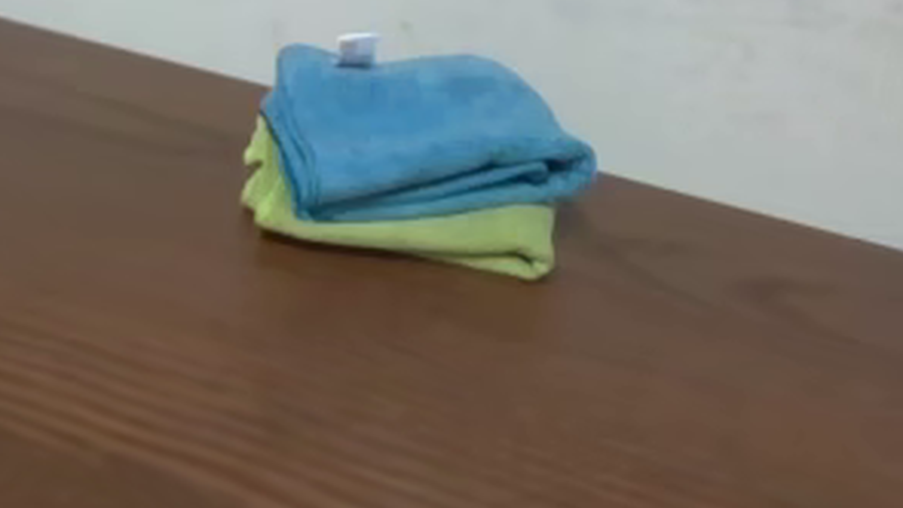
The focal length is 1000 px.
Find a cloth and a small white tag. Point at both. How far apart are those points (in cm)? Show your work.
Cloth: at (417, 136), depth ≈ 48.8 cm
Small white tag: at (356, 56), depth ≈ 53.6 cm
Difference in the image plane ≈ 6.2 cm
Depth difference = 53.6 - 48.8 = 4.8 cm
Distance = √(difference in the image plane² + depth difference²) = √(6.2² + 4.8²) = 7.8 cm
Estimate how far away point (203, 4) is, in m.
0.676
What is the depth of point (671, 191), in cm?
62.3
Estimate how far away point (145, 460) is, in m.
0.347
